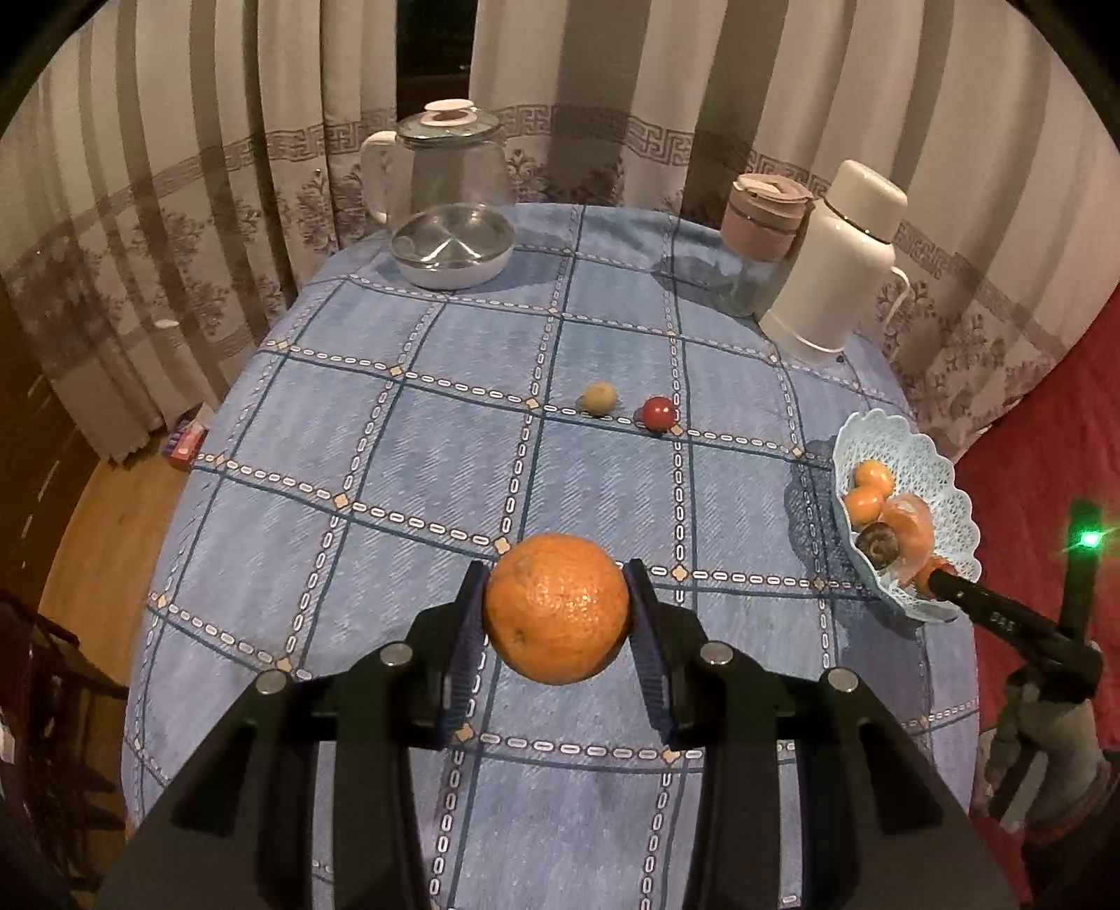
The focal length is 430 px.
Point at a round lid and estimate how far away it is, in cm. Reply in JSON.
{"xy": [453, 121], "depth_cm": 31.4}
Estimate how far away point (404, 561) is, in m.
0.279
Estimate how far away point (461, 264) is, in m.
0.427
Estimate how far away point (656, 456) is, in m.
0.350
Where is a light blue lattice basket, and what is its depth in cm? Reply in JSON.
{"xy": [876, 434], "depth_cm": 35.0}
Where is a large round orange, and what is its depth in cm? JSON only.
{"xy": [558, 601], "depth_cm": 9.6}
